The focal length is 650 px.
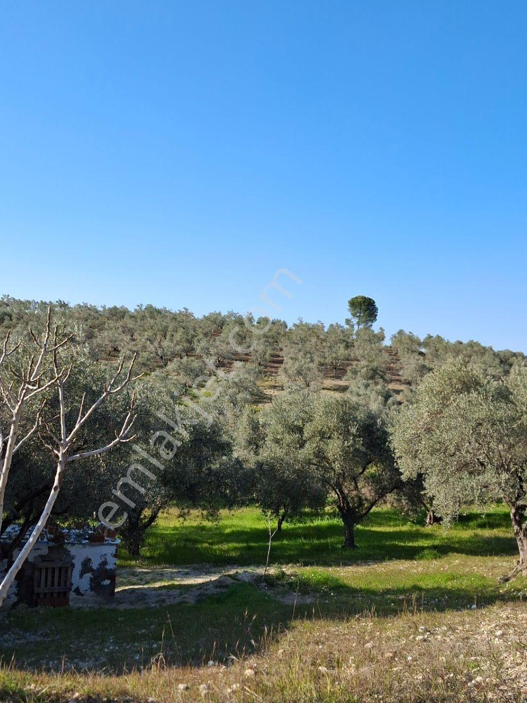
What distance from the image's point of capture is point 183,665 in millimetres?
9792

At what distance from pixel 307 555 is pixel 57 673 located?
58.4ft

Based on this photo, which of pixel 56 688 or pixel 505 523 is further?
pixel 505 523

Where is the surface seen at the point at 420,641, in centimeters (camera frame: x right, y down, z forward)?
(260, 480, 1055)

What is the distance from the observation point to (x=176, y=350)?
66.3 metres

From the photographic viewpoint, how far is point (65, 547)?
1706 centimetres

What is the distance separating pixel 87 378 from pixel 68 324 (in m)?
1.87

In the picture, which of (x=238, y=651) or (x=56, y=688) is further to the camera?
(x=238, y=651)

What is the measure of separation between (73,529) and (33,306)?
183 feet

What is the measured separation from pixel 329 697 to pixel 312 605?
8179 mm

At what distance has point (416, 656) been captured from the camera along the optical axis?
933cm

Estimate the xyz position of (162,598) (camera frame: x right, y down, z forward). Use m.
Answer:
(-2.85, 6.95, 17.49)

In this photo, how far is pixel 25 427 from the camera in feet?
44.3

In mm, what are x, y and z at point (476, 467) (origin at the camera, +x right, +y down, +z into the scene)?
(6561, 3655, 20380)

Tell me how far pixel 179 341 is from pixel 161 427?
47002 mm

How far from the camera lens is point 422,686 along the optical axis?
7.86 m

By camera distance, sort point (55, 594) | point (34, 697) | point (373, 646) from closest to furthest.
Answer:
1. point (34, 697)
2. point (373, 646)
3. point (55, 594)

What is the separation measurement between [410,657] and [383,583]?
406 inches

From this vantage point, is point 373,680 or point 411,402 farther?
point 411,402

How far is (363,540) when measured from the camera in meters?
29.9

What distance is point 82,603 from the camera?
16.8 meters

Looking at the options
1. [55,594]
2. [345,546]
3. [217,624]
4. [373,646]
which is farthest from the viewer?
[345,546]

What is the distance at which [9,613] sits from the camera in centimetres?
1480
